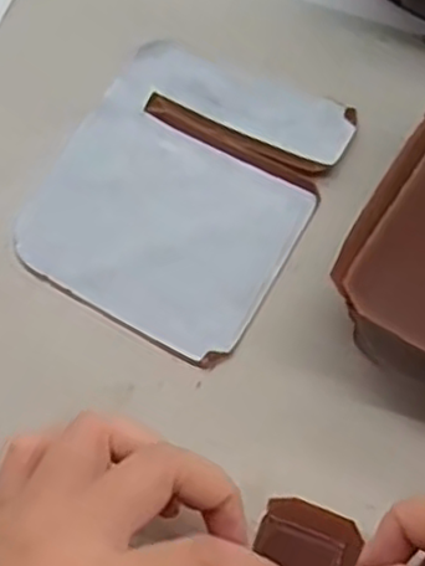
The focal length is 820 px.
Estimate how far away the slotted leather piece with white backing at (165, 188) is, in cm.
35.3
